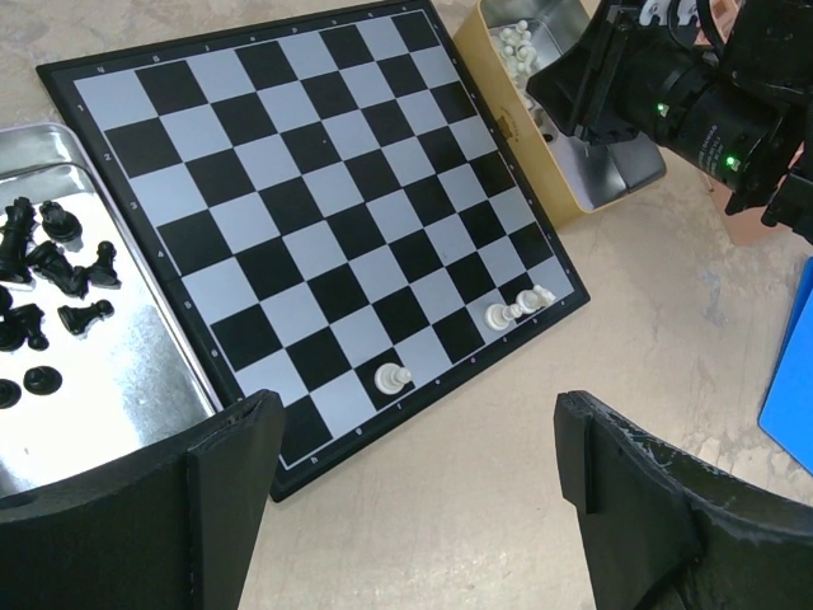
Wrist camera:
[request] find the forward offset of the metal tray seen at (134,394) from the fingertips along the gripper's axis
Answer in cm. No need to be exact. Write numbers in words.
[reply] Nine centimetres
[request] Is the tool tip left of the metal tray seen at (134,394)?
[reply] No
